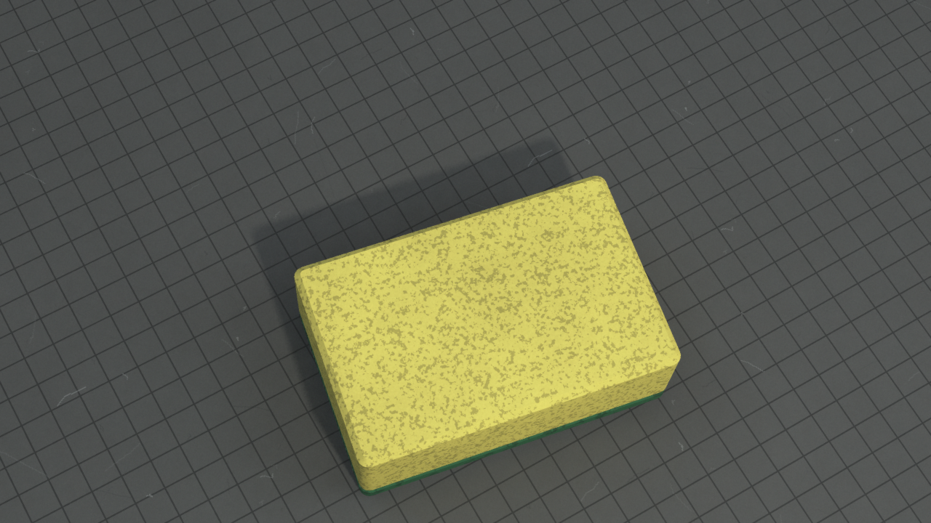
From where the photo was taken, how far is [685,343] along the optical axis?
550 mm

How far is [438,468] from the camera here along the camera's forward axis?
52.4 centimetres

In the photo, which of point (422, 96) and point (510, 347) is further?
point (422, 96)

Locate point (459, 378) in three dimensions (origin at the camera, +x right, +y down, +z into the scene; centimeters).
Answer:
(-0.2, 3.6, 50.2)

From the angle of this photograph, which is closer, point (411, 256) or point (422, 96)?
point (411, 256)

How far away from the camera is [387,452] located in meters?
0.492

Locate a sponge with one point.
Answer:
(484, 333)

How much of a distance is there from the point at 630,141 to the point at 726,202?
4.1 centimetres

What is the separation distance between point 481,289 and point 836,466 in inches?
5.26

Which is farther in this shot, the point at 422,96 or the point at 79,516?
the point at 422,96

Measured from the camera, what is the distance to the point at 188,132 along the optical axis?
1.879 ft

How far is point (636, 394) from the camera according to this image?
0.526 m

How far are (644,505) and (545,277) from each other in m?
0.082

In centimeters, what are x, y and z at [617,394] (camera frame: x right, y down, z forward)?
(4.8, 4.2, 51.7)

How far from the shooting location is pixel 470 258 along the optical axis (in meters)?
0.518

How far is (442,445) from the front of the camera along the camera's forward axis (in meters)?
0.499

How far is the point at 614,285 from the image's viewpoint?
0.517 metres

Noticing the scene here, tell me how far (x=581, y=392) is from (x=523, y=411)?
0.019 metres
